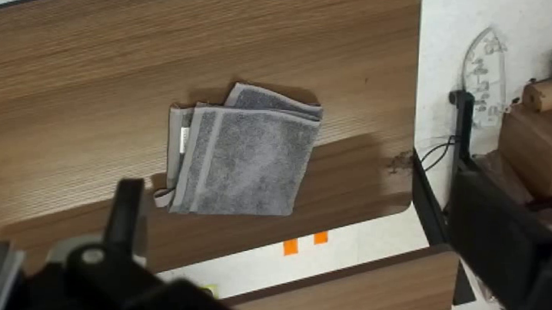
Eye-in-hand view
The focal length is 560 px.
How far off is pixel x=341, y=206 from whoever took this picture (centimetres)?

Depth: 85.8 centimetres.

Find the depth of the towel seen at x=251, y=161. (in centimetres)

I'd estimate 76.0 centimetres.

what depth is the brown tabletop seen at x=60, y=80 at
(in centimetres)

It's 62.5 centimetres away.

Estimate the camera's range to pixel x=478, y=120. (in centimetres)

Roughly 170.0 centimetres from the viewpoint.

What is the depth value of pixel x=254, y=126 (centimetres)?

About 72.4 centimetres.

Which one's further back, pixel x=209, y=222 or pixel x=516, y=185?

The more distant is pixel x=516, y=185.

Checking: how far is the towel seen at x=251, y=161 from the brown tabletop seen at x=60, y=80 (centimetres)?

Around 27.1 centimetres.

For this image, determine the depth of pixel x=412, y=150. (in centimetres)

Looks like 82.7 centimetres.

